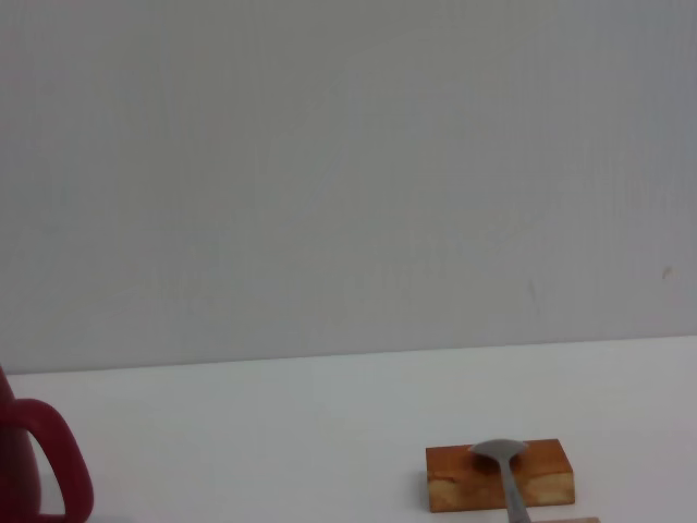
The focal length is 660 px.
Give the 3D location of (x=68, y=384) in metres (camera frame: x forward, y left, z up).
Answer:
(0.502, 0.217, -0.091)

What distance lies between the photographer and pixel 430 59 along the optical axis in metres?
0.426

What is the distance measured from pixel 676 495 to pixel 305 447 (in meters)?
0.180

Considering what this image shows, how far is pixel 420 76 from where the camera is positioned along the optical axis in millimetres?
430

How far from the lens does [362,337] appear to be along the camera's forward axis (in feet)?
1.607

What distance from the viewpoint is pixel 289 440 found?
36.8 centimetres

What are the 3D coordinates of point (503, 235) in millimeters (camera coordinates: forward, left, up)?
(456, -102, 19)

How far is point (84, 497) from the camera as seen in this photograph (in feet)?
0.874

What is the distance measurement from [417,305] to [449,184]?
0.091 meters

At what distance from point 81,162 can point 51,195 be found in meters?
0.036

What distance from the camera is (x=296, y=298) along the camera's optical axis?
0.487 meters

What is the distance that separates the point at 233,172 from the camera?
46.4 cm

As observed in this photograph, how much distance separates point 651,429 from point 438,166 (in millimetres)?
208

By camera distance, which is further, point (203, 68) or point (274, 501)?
point (203, 68)

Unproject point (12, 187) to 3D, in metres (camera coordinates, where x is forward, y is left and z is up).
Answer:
(0.488, 0.251, 0.055)

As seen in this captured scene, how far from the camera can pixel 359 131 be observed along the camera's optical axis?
0.445 meters

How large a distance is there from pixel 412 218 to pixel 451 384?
0.384 ft

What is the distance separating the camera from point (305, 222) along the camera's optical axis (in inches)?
18.46

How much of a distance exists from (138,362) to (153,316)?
4.2 centimetres

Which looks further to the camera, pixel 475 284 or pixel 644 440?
pixel 475 284

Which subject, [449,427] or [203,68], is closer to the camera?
[449,427]
